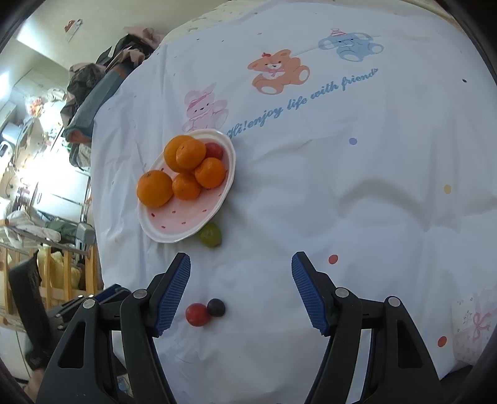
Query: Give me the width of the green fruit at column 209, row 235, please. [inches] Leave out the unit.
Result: 1.1
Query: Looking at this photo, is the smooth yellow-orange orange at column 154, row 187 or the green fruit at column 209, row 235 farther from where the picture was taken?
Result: smooth yellow-orange orange
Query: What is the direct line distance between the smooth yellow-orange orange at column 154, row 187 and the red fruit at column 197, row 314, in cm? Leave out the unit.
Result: 19.6
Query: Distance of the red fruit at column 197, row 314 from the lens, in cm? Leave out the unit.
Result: 19.8
